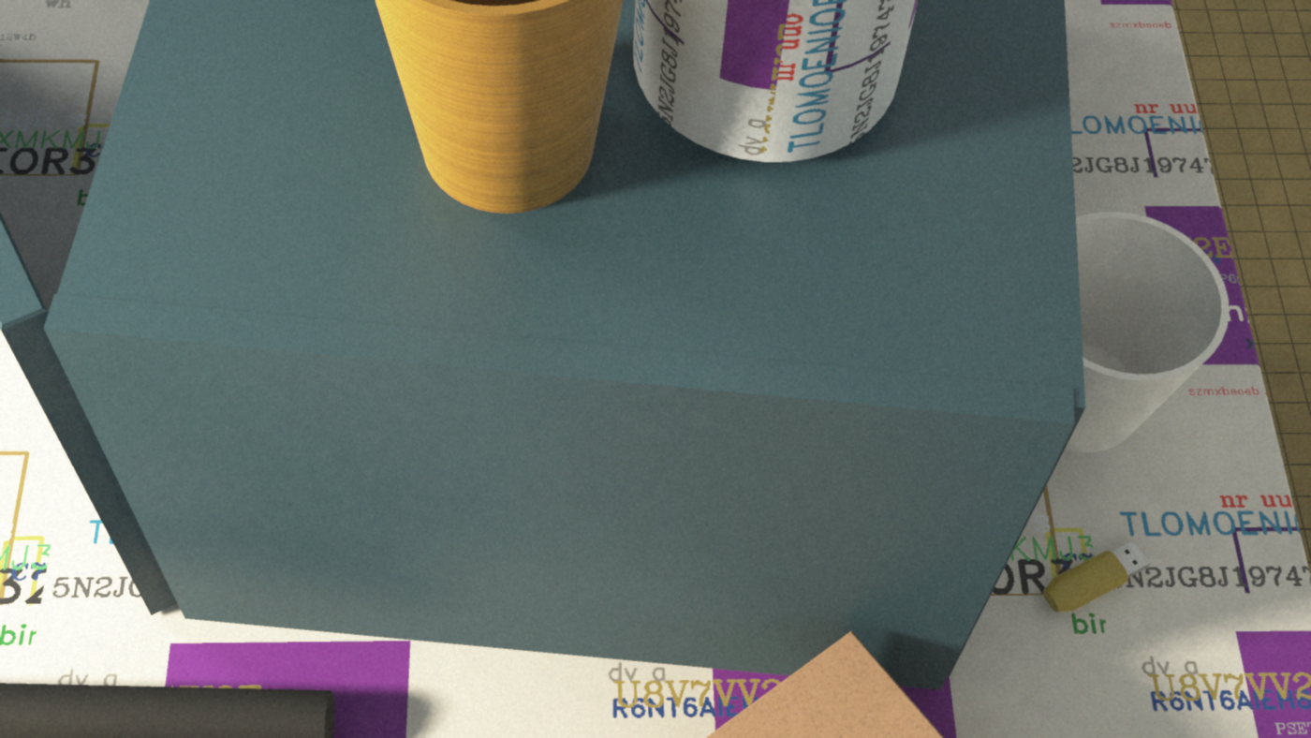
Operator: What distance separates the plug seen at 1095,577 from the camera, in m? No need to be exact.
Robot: 0.70 m
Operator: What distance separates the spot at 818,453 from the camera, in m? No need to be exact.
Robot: 0.53 m
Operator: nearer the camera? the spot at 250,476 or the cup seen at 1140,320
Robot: the spot at 250,476
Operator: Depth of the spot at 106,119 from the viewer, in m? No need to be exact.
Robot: 0.81 m
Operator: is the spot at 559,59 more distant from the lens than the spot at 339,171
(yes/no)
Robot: no
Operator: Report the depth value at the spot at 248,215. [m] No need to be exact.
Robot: 0.53 m
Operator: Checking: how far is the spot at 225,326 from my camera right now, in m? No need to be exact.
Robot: 0.51 m
